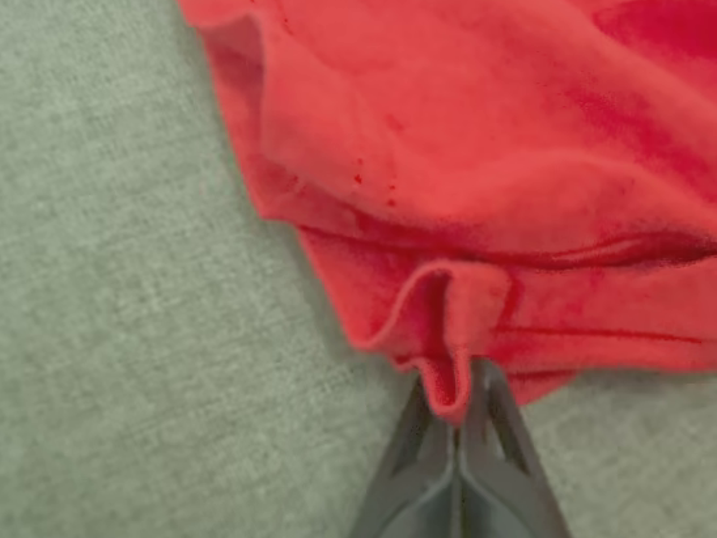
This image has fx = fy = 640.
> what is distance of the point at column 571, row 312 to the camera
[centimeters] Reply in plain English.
From the lens, the point at column 571, row 312 is about 9.5 centimeters away.
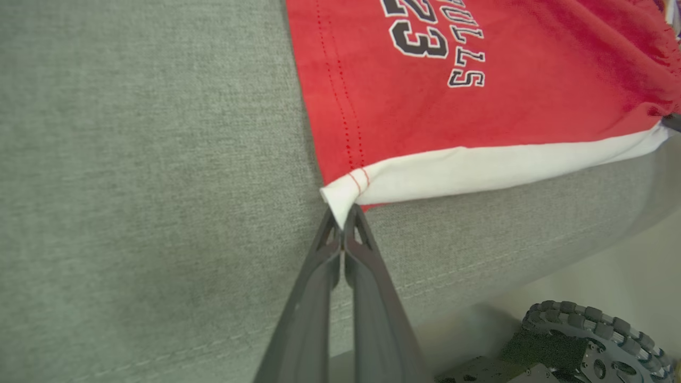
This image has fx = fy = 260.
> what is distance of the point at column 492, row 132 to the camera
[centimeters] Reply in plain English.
From the lens, the point at column 492, row 132 is about 13.2 centimeters away.
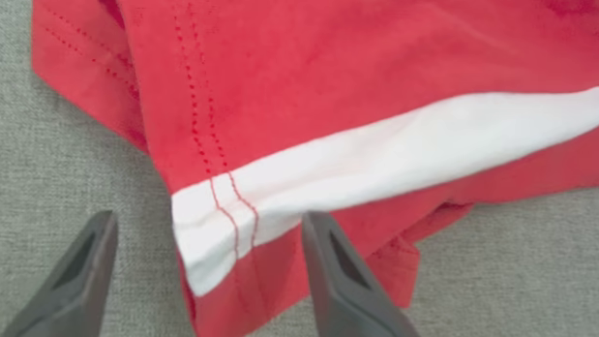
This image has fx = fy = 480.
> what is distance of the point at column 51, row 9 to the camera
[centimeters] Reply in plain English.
From the lens, the point at column 51, row 9 is about 12.0 centimeters away.
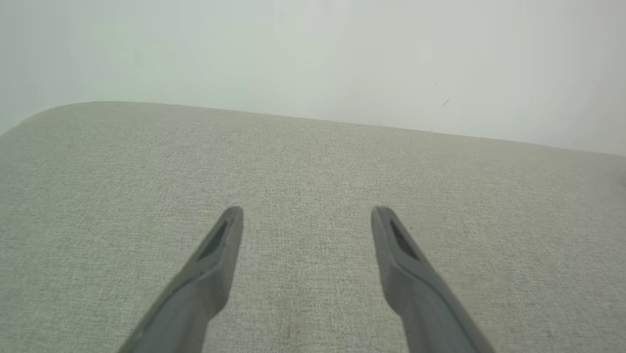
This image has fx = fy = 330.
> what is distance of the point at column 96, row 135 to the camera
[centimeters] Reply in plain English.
From the lens, the point at column 96, row 135 is about 32.8 centimeters away.
